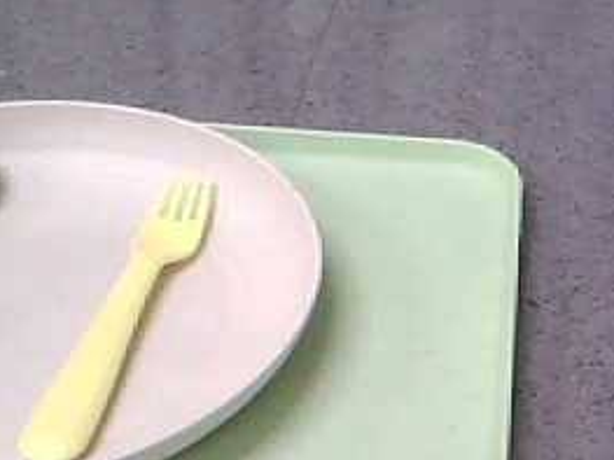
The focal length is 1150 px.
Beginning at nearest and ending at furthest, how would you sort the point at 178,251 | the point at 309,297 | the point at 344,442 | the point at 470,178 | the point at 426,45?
1. the point at 344,442
2. the point at 309,297
3. the point at 178,251
4. the point at 470,178
5. the point at 426,45

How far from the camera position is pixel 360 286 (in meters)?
0.46

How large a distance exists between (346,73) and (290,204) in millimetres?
149

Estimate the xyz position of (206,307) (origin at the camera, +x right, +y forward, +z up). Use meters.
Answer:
(-0.038, 0.453, -0.030)

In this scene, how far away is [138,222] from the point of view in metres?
0.50

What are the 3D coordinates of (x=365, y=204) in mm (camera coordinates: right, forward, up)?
(25, 502, 11)

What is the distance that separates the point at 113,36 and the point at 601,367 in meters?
0.34

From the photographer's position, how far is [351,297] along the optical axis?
45.1 cm

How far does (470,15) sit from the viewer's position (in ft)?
2.12

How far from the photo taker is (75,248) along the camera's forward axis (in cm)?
48.6

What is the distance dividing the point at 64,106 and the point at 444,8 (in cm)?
23.3

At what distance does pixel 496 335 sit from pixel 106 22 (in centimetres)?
32.4

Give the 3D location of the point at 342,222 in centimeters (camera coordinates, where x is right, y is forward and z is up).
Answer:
(1.5, 49.2, 0.3)

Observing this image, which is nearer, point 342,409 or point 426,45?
point 342,409

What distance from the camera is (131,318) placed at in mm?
446

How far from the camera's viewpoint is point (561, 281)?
0.45m

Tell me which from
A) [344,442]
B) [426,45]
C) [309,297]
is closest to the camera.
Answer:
[344,442]

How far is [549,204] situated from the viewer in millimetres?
497

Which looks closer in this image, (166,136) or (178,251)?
(178,251)

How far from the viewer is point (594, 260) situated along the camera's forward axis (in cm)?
46.4

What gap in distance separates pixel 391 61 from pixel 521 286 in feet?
0.63

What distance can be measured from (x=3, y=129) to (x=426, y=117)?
19.1cm

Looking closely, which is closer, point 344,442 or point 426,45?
point 344,442
